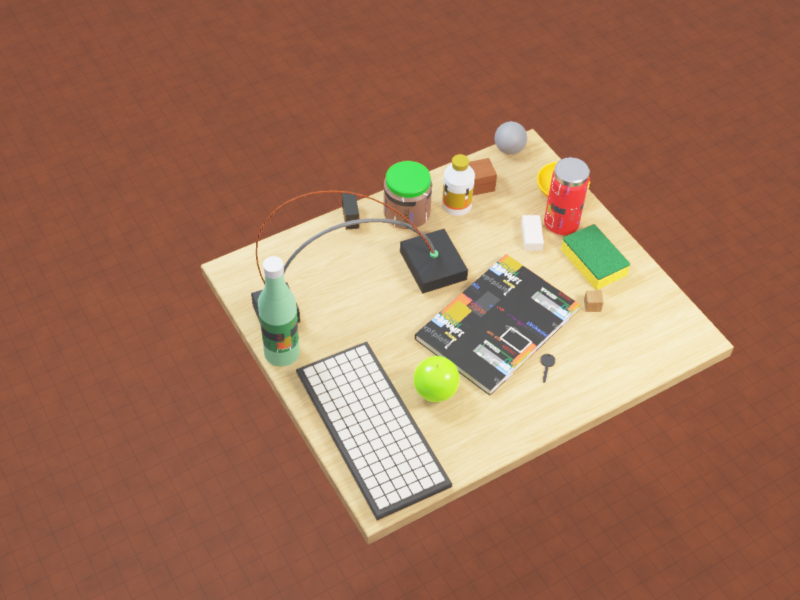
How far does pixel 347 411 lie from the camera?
1.84m

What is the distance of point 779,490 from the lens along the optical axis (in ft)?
9.38

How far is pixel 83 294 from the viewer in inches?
125.38

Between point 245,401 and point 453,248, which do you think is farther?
point 245,401

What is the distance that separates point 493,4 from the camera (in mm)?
4001

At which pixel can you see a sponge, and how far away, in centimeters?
(595, 256), 203.1 centimeters

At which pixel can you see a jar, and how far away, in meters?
[408, 193], 2.028 meters

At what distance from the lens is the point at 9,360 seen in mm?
3045

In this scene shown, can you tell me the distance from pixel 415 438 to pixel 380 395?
9.7 cm

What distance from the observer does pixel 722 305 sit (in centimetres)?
321.0

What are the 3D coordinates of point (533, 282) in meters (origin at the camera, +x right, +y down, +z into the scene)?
(0.233, -0.031, 2.014)

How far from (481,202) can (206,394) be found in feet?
3.77

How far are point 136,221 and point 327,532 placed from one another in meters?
1.15

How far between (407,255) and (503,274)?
0.17 metres

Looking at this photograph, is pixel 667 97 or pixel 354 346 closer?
pixel 354 346

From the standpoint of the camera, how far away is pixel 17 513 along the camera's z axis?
2.77 metres

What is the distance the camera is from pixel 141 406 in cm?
296.6

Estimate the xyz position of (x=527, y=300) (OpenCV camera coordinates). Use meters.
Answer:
(0.220, 0.001, 1.989)

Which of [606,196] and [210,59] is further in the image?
[210,59]
